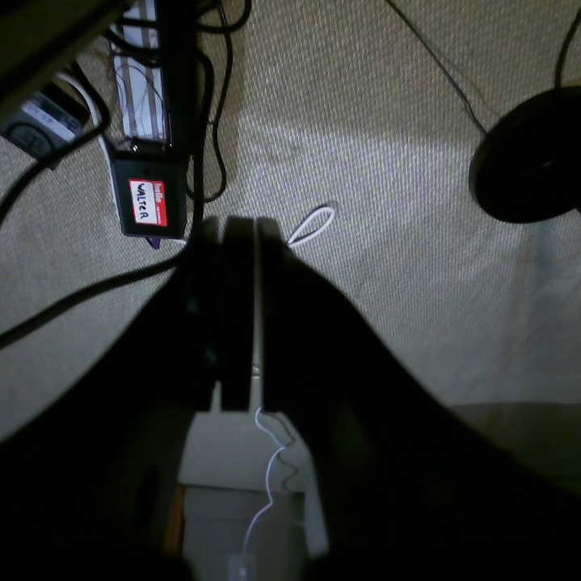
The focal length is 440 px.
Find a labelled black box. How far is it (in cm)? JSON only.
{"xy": [149, 201], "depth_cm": 64.1}
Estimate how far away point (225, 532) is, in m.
1.440
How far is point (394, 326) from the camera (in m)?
0.903
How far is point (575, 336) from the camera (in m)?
0.926
